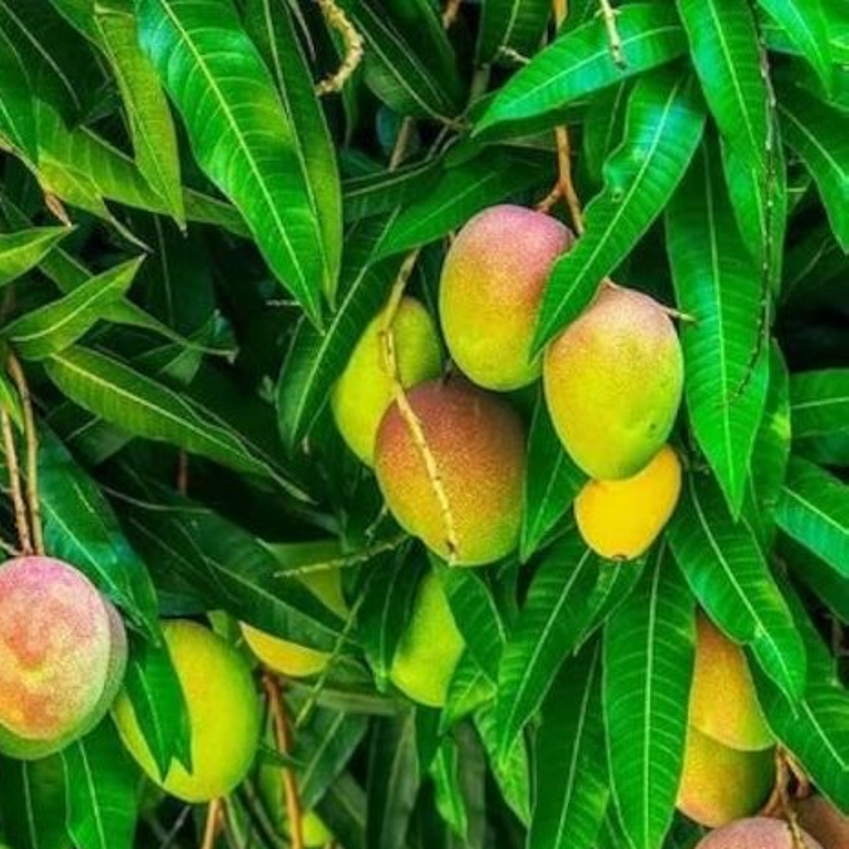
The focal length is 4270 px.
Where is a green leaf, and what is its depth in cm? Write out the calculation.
Location: (718, 324)
Opposite edges: (700, 152), (736, 513)
Size in the image = √((736 − 700)² + (513 − 152)²) = 363 px
True size ≈ 18.2 cm
Distance from the camera = focal length × true size / size in the image = 4270 × 18.2 / 363 = 214.1 cm
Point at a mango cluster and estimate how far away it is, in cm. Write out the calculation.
Location: (484, 431)
Opposite edges: (349, 362), (667, 435)
Size in the image = √((667 − 349)² + (435 − 362)²) = 326 px
True size ≈ 16.8 cm
Distance from the camera = focal length × true size / size in the image = 4270 × 16.8 / 326 = 220.0 cm
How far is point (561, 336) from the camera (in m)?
2.129
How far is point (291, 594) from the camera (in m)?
2.440
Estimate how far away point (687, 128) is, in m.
2.133
